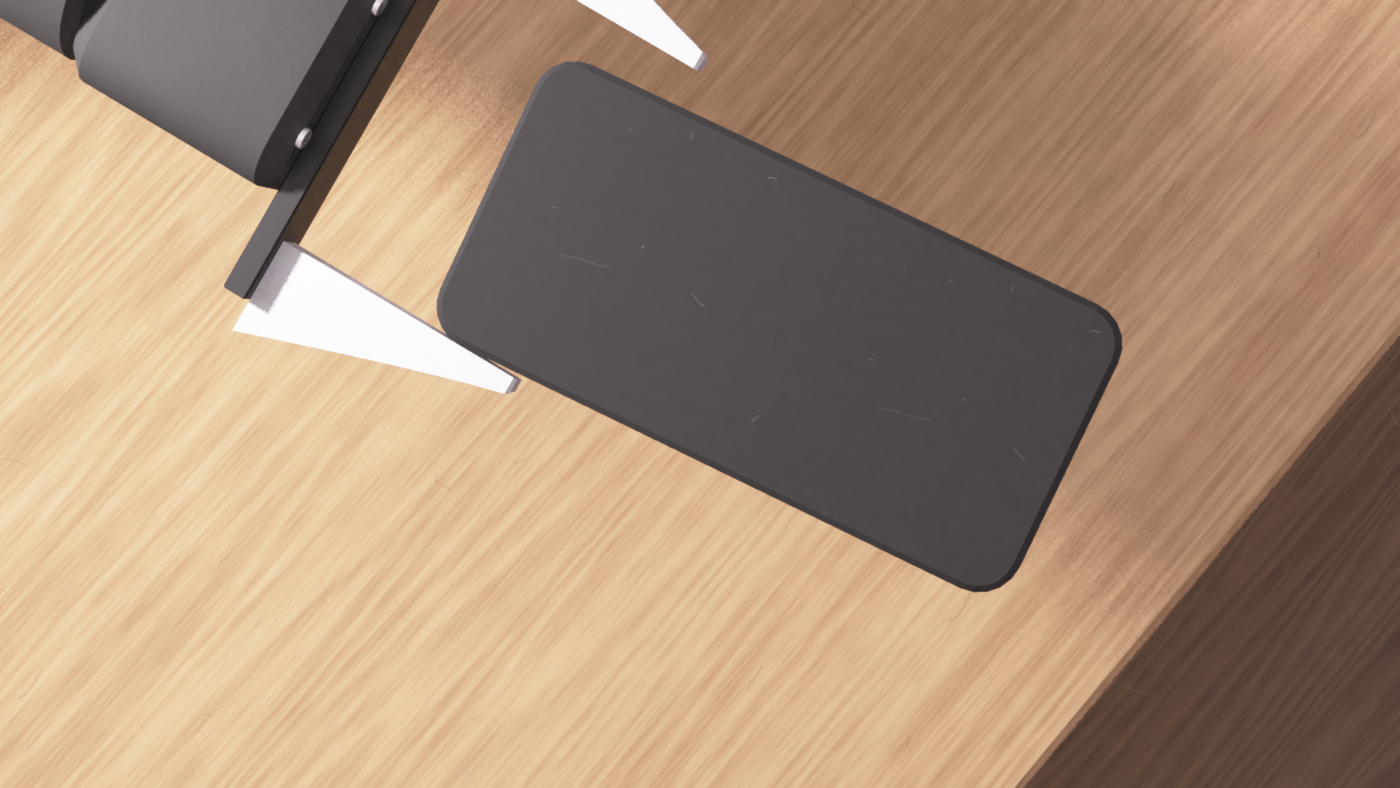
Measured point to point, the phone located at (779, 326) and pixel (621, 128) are 5.7cm apart.
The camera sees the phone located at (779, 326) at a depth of 81.4cm.
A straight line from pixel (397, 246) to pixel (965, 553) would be 38.8cm long.
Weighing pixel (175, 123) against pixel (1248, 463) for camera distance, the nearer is pixel (175, 123).
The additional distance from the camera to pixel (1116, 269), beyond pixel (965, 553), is 34.3cm.
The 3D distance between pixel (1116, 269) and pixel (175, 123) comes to 41.5cm.
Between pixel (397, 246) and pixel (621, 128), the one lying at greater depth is pixel (397, 246).
